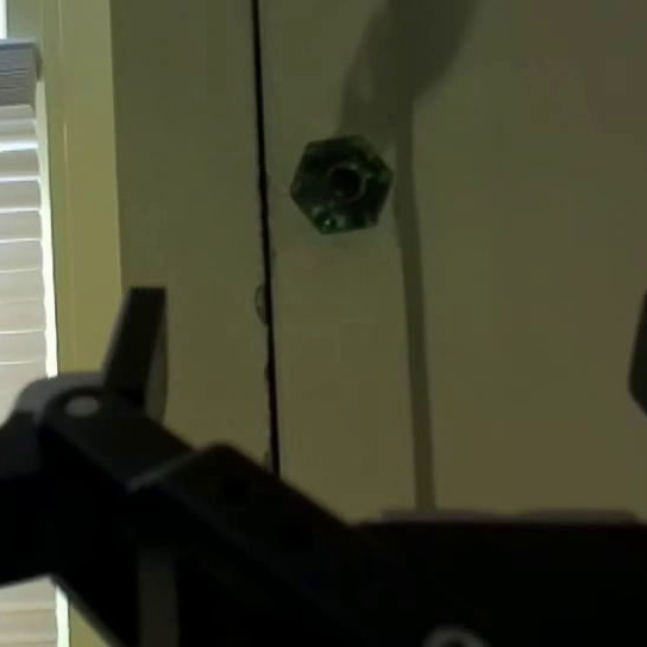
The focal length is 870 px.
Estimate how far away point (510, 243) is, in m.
0.291
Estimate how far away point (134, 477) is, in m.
0.096
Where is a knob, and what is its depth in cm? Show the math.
Pixel: (341, 186)
Edges: (289, 190), (392, 179)
Apparent span = sqrt((392 - 289)**2 + (190 - 179)**2) = 104 px
Physical span ~ 3.0 cm
Distance = focal length * physical span / apparent span = 870 * 3.0 / 104 = 25.1 cm
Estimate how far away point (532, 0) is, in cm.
29.6
